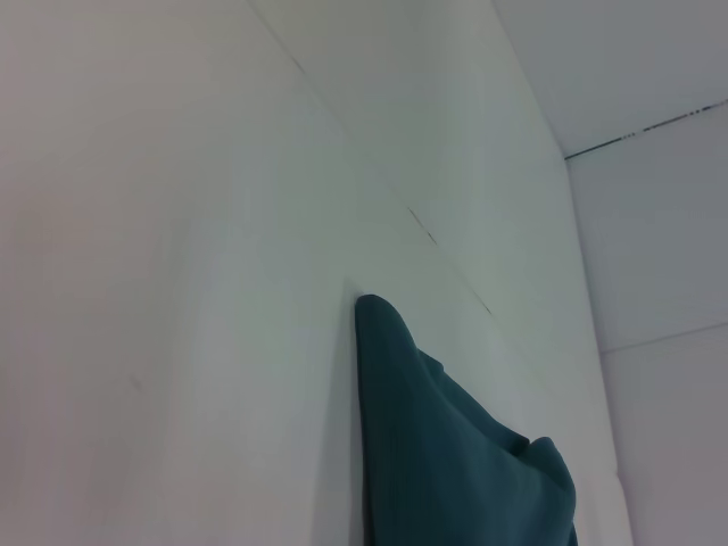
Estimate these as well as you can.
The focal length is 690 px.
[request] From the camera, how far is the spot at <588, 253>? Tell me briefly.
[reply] Close to 106.8 cm.
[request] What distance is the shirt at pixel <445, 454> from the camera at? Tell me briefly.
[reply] 34.0 cm or so.
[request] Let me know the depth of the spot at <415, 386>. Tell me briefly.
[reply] About 35.4 cm from the camera.
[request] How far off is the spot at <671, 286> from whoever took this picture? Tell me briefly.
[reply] 97.2 cm, roughly.
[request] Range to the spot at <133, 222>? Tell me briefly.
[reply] I'd estimate 24.4 cm.
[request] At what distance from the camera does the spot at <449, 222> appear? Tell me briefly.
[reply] Estimated at 56.3 cm.
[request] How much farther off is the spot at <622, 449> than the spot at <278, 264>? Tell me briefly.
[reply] 59.2 cm behind.
